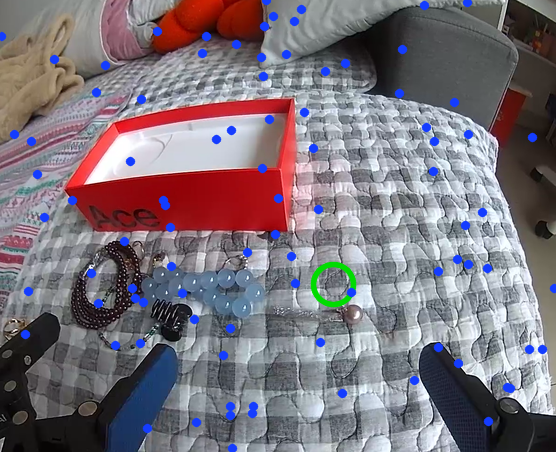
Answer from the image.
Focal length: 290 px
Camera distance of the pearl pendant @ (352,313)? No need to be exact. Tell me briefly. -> 16 cm from the camera.
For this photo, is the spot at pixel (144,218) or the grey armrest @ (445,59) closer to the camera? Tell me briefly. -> The spot at pixel (144,218) is closer.
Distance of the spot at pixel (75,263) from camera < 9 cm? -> No.
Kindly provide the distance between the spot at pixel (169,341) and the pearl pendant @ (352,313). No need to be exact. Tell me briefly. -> 11 cm or so.
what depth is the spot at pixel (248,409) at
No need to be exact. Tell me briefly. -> Maybe 13 cm.
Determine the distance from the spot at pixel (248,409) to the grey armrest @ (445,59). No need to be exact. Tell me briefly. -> About 44 cm apart.
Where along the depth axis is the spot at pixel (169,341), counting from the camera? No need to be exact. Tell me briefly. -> Looks like 16 cm.
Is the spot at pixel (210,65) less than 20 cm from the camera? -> No.
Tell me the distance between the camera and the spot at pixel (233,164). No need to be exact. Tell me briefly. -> About 20 cm from the camera.
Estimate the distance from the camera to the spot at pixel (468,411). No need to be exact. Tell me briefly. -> 5 cm from the camera.
